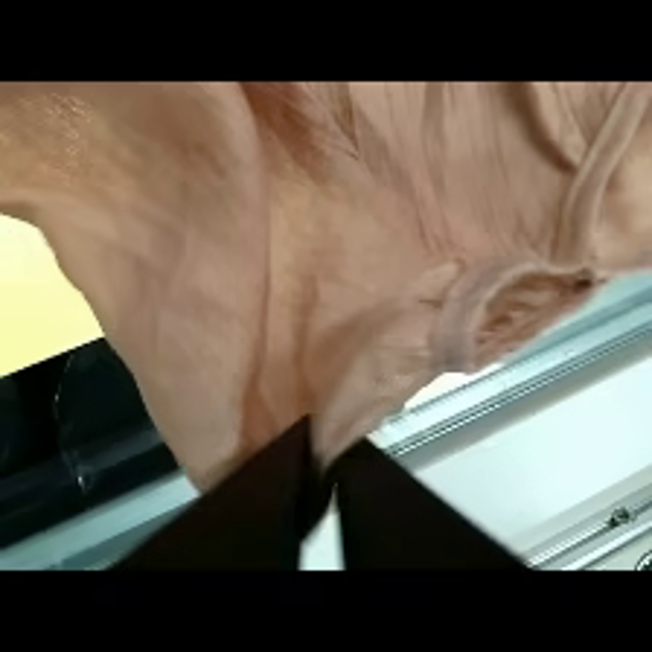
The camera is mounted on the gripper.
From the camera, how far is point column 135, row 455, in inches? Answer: 10.0
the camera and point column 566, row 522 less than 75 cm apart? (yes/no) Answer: Yes.
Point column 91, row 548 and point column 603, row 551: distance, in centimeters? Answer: 23.6
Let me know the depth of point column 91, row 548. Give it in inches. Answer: 10.2
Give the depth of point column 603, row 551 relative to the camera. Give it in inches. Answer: 13.2
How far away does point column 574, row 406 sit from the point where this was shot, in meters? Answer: 0.312
